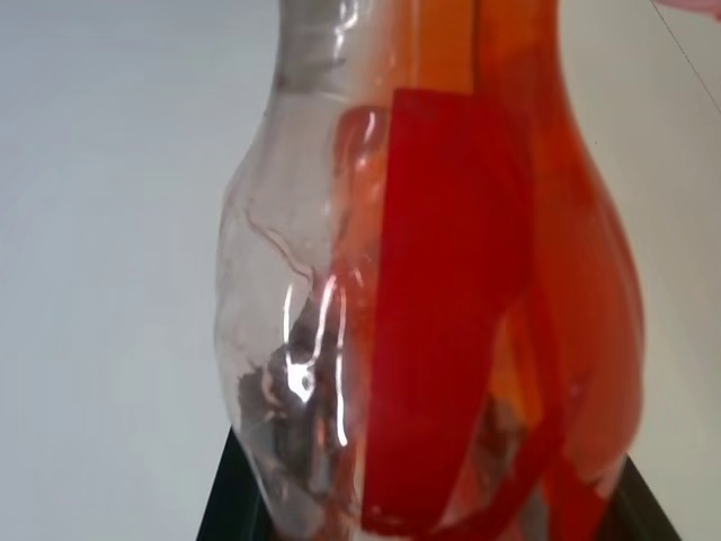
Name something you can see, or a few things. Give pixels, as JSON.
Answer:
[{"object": "bottle", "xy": [451, 282]}]

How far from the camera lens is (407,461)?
0.247 ft

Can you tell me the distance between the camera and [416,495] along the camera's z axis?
6.6cm

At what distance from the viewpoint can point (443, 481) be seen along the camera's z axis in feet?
0.227

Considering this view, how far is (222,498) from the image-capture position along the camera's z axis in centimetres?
6.3
